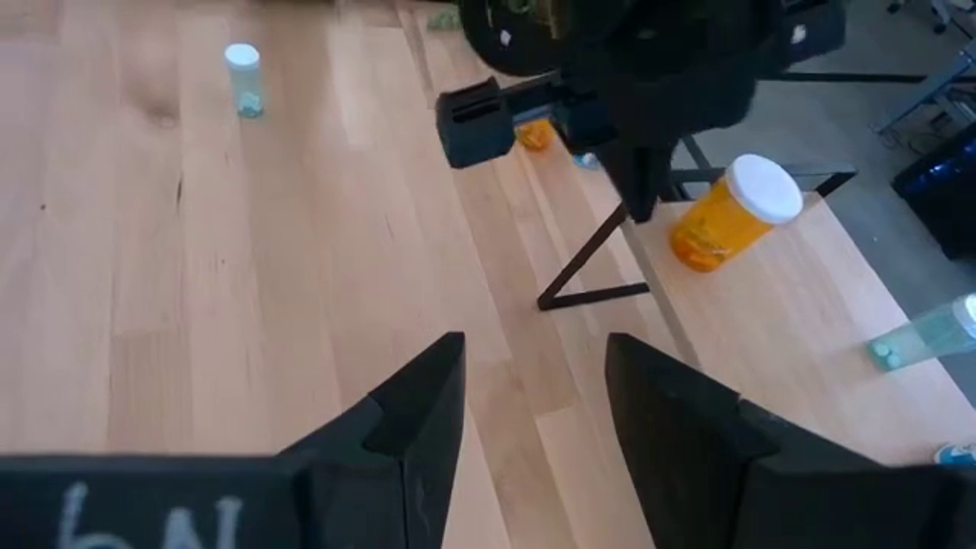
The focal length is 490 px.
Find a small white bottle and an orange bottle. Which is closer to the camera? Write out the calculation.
Small white bottle: at (241, 58), depth ≈ 41.4 cm
Orange bottle: at (751, 203), depth ≈ 26.6 cm
Comparison: 26.6 < 41.4
Answer: orange bottle
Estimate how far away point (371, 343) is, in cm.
38.4
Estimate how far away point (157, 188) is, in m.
0.399
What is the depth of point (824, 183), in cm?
38.6
